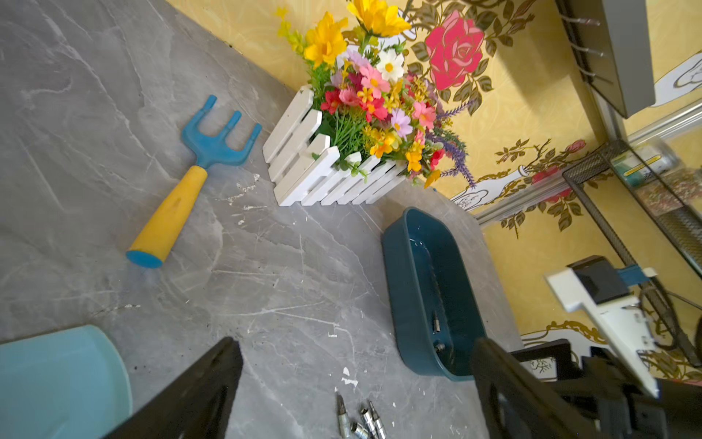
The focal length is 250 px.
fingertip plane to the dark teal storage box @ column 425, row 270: 317 millimeters
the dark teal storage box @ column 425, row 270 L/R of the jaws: Right
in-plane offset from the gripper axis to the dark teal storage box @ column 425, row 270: Right 142 millimeters, down 221 millimeters
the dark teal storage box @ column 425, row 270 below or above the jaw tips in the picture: Above
